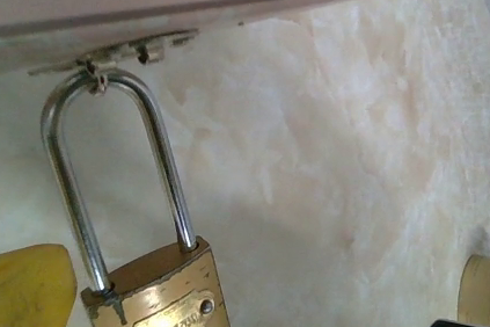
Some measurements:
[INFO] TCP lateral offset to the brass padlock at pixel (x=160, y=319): 3.3 centimeters to the left
